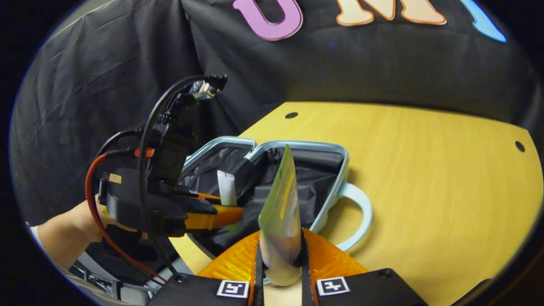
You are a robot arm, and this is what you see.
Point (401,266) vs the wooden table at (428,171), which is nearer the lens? Point (401,266)
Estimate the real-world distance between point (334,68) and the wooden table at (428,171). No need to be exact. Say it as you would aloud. Forty-six centimetres
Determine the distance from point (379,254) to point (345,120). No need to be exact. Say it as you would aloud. Forty-five centimetres
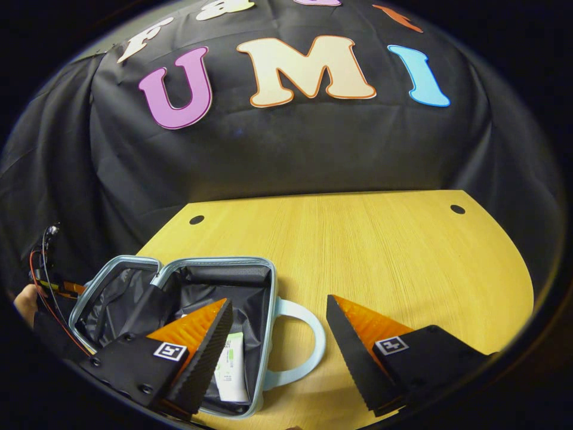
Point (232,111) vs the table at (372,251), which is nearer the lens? The table at (372,251)
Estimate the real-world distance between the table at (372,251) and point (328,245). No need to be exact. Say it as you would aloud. Ten centimetres
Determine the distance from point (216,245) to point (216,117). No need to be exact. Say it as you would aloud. Forty-one centimetres
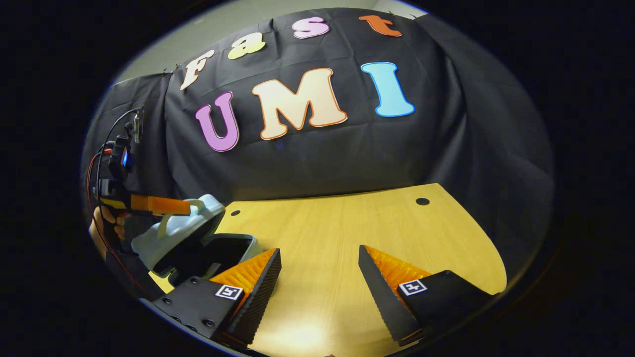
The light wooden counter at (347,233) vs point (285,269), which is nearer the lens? Point (285,269)
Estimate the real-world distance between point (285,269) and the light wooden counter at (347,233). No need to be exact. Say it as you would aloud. Twenty-two centimetres
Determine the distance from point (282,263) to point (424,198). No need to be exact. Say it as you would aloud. Fifty-eight centimetres
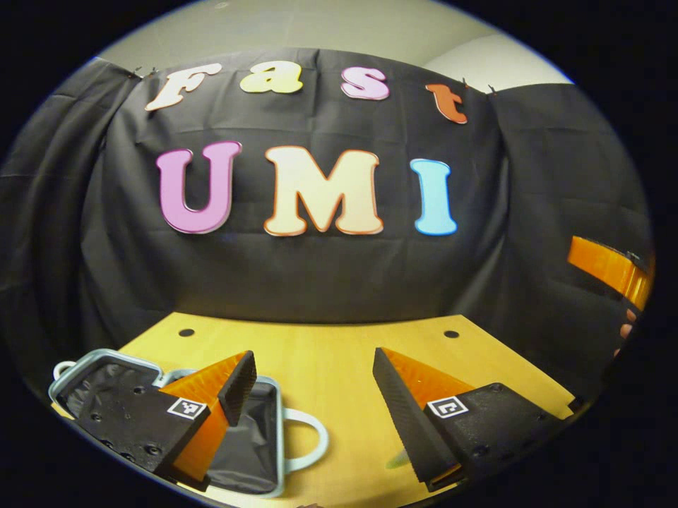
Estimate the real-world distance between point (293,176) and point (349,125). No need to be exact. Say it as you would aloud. Twenty-seven centimetres
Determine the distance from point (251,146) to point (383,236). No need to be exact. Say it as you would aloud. Fifty-two centimetres
